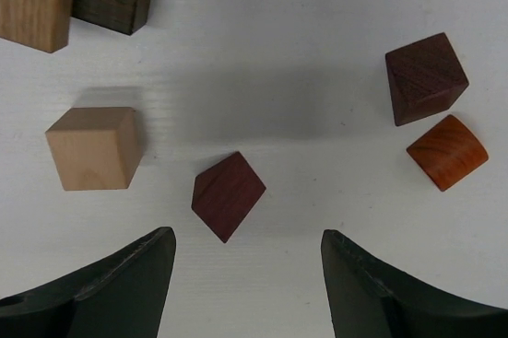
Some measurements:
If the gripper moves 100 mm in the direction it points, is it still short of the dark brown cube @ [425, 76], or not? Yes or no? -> no
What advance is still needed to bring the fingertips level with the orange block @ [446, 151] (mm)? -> approximately 57 mm
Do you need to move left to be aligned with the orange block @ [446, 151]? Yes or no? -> no
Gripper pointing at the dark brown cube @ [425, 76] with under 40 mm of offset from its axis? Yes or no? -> no
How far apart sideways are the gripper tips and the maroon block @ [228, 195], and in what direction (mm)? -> left by 12 mm
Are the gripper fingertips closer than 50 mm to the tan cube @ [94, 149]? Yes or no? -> no
